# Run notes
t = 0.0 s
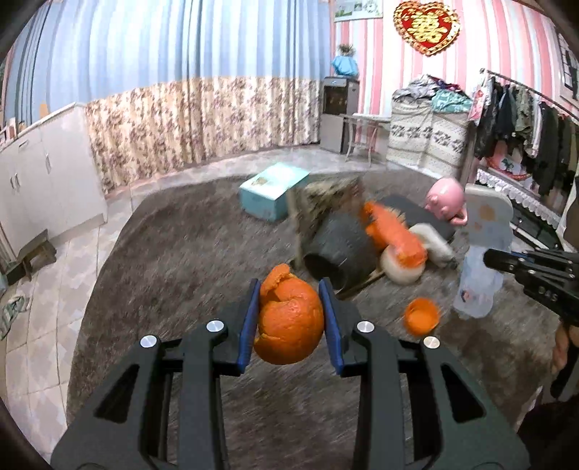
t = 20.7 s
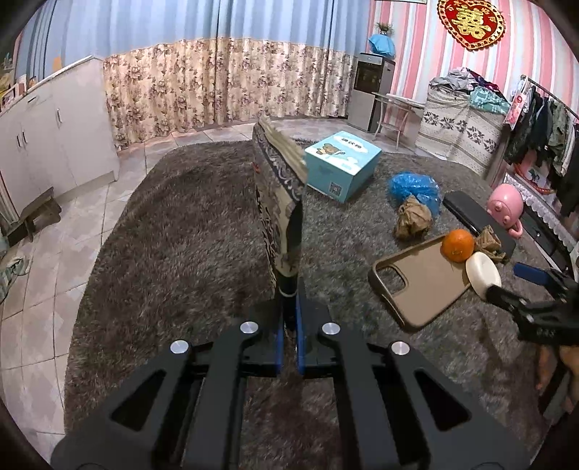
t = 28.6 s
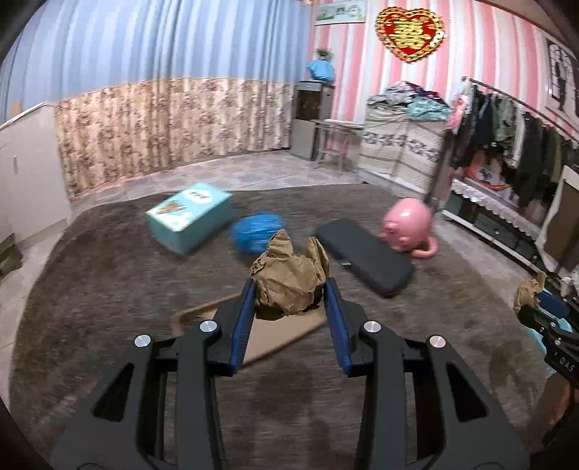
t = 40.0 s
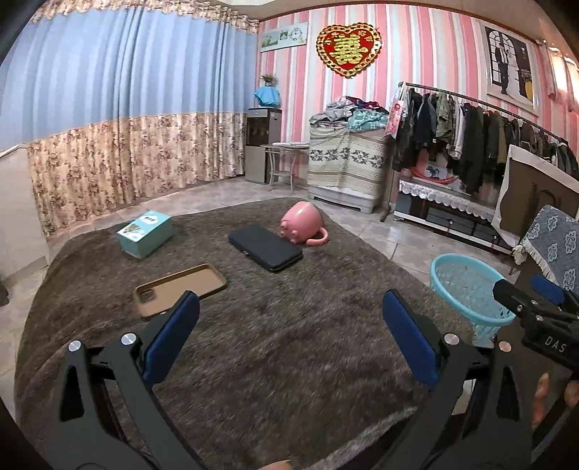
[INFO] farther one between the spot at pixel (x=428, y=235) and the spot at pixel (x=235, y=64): the spot at pixel (x=235, y=64)
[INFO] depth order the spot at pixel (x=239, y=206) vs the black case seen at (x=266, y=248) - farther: the spot at pixel (x=239, y=206)
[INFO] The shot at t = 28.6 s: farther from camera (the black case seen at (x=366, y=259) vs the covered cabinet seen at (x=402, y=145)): the covered cabinet
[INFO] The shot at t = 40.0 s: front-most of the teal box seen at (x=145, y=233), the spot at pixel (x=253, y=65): the teal box seen at (x=145, y=233)
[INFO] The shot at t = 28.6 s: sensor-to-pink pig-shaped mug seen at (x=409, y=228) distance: 30.6 centimetres
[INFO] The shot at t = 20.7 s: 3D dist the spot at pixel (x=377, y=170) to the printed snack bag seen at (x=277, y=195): 30.5 centimetres
